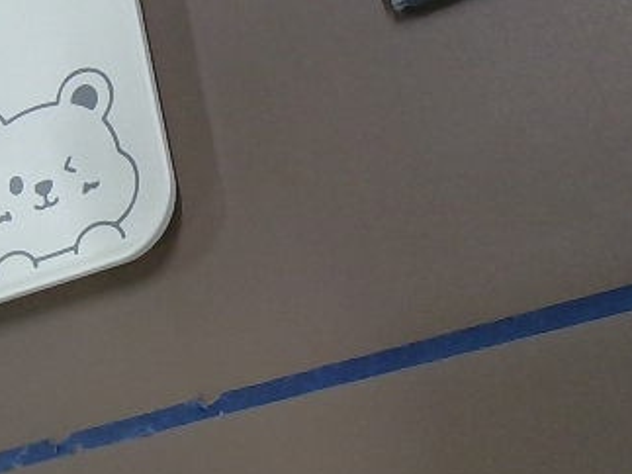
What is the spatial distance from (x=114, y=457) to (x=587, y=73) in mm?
268

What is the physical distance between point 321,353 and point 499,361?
3.01 inches

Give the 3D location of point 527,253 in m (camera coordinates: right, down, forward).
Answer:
(0.086, 0.007, 0.370)

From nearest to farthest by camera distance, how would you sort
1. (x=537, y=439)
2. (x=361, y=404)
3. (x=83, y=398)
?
(x=537, y=439)
(x=361, y=404)
(x=83, y=398)

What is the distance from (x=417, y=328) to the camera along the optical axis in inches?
14.90

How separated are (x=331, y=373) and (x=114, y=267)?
0.120 metres

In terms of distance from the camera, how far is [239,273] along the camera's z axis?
1.344 feet

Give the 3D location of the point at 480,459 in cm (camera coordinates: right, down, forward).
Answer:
(6.7, 9.0, 36.1)

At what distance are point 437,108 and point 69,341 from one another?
20.4 centimetres

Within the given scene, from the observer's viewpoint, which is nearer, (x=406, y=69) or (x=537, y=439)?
(x=537, y=439)

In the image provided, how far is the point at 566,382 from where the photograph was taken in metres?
0.355

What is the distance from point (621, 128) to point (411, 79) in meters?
0.090

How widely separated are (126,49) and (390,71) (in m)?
0.134

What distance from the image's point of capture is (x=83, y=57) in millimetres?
456

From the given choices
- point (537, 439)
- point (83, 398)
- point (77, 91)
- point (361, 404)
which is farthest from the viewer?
point (77, 91)

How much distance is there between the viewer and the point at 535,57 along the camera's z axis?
1.258 feet

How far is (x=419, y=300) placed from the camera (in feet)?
1.249

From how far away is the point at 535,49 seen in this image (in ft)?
1.260

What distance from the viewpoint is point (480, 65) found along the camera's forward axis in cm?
39.1

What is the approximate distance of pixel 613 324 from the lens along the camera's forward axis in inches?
13.92

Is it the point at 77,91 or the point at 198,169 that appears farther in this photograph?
the point at 77,91

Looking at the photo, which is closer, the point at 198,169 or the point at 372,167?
the point at 372,167

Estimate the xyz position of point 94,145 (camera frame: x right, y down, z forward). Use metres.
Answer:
(-0.108, -0.044, 0.445)
